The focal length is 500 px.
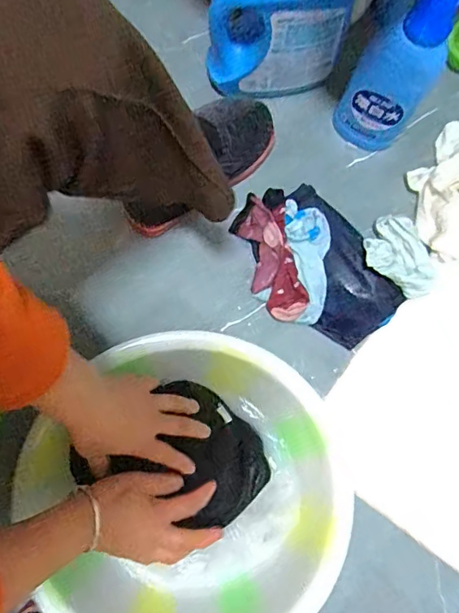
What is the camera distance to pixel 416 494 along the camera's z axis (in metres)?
0.67

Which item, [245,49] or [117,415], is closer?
[117,415]

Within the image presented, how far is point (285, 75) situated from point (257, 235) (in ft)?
0.70

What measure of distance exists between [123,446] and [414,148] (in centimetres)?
57.7

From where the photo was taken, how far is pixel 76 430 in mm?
435

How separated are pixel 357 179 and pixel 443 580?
1.807ft

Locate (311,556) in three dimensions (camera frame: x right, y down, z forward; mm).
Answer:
(91, 279, 536)

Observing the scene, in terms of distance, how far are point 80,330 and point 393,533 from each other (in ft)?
1.60

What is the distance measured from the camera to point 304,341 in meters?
0.67

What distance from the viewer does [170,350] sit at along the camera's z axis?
557mm

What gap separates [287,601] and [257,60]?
0.64m

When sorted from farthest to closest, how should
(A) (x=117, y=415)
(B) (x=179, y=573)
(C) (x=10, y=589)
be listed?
1. (B) (x=179, y=573)
2. (A) (x=117, y=415)
3. (C) (x=10, y=589)

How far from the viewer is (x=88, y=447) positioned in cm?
43.9

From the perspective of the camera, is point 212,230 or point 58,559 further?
point 212,230

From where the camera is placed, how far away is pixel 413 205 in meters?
0.71

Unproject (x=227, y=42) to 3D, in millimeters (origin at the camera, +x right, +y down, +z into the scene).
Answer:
(-2, -324, 635)

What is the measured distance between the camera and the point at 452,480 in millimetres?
708

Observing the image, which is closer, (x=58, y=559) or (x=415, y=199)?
(x=58, y=559)

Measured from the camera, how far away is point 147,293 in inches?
26.57

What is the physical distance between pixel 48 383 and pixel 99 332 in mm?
302

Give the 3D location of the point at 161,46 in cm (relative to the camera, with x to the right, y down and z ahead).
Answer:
(-9.7, -36.8, 73.2)

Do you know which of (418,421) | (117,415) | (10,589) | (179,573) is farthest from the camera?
(418,421)

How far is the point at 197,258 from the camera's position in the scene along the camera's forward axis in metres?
0.70
